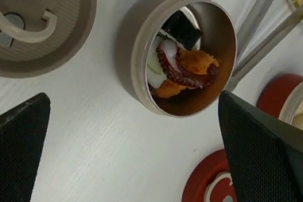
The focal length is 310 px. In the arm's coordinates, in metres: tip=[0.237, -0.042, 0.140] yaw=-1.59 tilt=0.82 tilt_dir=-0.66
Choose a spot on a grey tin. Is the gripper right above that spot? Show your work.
Grey tin: at (137, 58)
Spot straight below the gripper: (49, 49)
Gap right in the picture ~ 0.059 m
Gap up in the picture ~ -0.007 m
Picture right, in the arm's axes = (cos(yaw), sin(yaw)) = (cos(-1.59), sin(-1.59)) = (-0.019, -1.000)
Picture up, in the arm's axes = (-sin(yaw), cos(yaw)) = (1.000, -0.019)
Move = gap right * picture right + gap up * picture up = 0.059 * (-0.019, -1.000) + (-0.007) * (1.000, -0.019) = (-0.008, -0.059) m
Target = tip + move = (0.237, -0.042) + (-0.008, -0.059) = (0.229, -0.101) m
Length of the move = sqrt((-0.008)**2 + (-0.059)**2) = 0.060 m
Lined up (within 0.02 m)? 0.060 >= 0.02, so no
